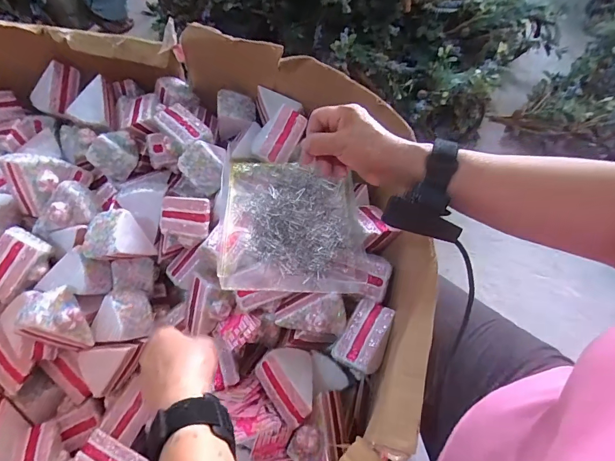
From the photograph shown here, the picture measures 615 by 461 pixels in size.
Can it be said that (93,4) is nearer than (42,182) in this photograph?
No

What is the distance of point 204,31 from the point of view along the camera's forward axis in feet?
1.852

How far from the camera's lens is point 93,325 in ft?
1.627

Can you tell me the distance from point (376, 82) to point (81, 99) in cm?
106.1

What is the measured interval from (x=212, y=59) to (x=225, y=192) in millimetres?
248

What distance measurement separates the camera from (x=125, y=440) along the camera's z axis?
0.476 meters

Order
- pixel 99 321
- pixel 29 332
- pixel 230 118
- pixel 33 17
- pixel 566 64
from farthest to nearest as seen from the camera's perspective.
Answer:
pixel 566 64 → pixel 33 17 → pixel 230 118 → pixel 99 321 → pixel 29 332

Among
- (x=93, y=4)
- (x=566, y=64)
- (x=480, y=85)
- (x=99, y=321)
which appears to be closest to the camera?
(x=99, y=321)

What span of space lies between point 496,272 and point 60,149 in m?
1.130

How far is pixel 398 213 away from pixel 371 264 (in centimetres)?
14.9

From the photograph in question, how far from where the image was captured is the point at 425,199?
14.18 inches

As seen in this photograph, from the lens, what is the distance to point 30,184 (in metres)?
0.518

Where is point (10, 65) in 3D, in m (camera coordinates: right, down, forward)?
(-0.500, -0.279, 0.622)

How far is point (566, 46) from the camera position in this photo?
2169mm

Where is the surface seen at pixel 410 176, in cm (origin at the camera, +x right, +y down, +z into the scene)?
(9.9, -5.2, 37.5)

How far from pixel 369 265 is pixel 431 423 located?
19.2 centimetres

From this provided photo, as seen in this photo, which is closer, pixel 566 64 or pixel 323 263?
pixel 323 263

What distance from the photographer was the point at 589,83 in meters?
1.824

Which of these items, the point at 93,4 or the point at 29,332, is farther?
the point at 93,4

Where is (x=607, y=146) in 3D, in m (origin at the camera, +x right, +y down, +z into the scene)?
(1.183, -0.332, 1.558)

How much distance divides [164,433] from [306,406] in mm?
238

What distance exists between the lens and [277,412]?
0.474m

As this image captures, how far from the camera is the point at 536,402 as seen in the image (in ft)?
1.144
